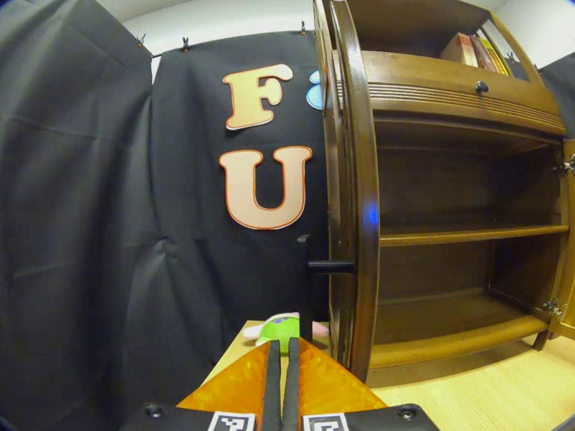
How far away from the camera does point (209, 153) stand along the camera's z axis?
937 millimetres

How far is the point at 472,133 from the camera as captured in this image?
397 mm

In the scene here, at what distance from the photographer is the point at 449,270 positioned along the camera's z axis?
2.304ft

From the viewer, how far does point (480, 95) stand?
1.153 ft

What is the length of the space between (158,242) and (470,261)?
1.041 metres

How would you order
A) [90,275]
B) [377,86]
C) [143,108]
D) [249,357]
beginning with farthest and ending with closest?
[143,108]
[90,275]
[377,86]
[249,357]

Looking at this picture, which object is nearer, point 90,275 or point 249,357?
point 249,357

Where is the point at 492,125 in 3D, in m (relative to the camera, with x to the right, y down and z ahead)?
(0.381, -0.192, 0.354)

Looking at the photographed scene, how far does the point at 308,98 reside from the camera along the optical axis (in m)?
0.879

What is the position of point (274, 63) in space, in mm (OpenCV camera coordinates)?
(-51, -703, 915)

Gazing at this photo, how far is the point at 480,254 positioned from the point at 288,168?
73.2 centimetres

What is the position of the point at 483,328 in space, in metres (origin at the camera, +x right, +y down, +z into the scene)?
(0.486, 0.312, 0.461)

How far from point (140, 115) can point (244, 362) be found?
1.022 meters

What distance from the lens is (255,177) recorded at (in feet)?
2.999

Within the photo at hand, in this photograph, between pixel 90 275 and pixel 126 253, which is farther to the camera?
pixel 126 253

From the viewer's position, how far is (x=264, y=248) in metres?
0.945

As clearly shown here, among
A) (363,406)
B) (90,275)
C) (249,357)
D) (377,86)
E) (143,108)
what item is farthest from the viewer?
(143,108)

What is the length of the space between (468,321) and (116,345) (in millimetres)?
996

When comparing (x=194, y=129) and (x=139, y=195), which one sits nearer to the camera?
(x=139, y=195)

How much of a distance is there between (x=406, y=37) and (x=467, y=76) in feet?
1.791

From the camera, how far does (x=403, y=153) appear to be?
2.184ft

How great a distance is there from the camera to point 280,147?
0.900 m

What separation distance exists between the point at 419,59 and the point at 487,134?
0.689 feet
